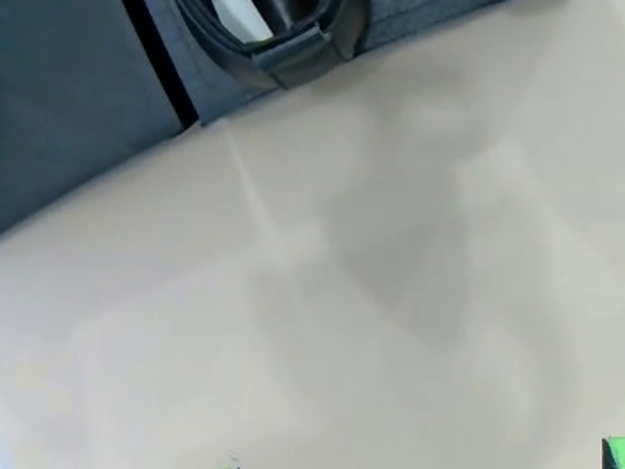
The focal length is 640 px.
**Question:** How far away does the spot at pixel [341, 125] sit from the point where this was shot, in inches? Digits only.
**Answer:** 13.9

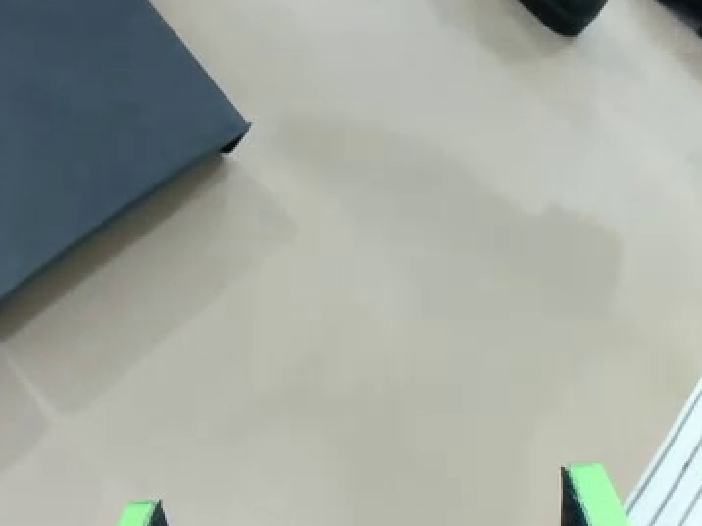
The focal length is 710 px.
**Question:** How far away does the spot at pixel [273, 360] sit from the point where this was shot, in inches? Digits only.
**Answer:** 18.8

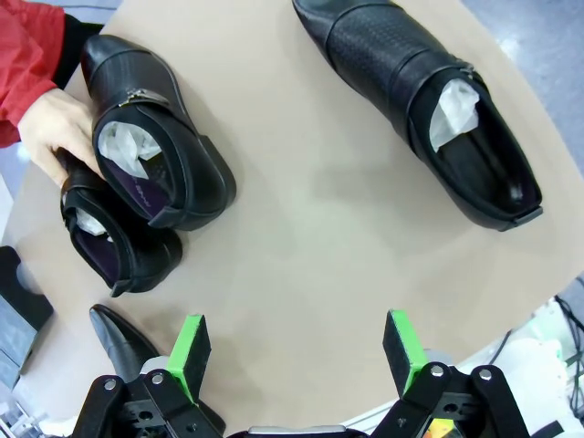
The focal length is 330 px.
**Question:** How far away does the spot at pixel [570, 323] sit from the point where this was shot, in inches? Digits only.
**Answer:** 15.3

